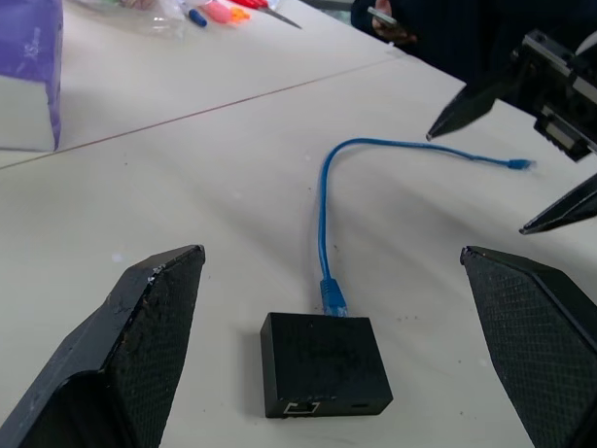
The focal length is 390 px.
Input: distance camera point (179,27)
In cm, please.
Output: 41.7 centimeters.
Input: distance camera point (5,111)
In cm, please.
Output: 19.8 centimeters.
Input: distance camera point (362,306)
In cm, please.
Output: 20.6 centimeters.
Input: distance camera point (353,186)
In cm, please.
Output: 29.6 centimeters.
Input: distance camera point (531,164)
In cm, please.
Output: 43.3 centimeters.
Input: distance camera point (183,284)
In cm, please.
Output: 8.5 centimeters.
